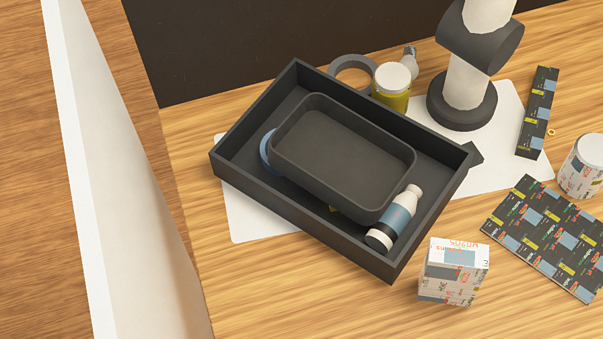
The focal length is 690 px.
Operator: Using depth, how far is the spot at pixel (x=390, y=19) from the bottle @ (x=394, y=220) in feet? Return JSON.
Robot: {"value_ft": 2.2}
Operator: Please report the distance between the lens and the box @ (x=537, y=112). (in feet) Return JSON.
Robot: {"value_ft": 4.2}
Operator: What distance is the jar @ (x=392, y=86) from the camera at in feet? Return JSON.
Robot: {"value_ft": 4.0}
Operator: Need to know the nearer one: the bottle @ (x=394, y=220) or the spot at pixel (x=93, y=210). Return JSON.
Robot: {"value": "spot at pixel (x=93, y=210)"}
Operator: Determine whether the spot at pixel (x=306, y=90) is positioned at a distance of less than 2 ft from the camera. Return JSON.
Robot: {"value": false}
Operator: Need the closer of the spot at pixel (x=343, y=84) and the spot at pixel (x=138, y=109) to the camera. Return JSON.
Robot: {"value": "spot at pixel (x=343, y=84)"}
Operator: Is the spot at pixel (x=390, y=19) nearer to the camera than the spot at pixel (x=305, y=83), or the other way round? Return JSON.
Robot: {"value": "spot at pixel (x=305, y=83)"}
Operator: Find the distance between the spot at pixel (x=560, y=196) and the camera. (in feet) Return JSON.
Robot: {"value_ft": 4.0}
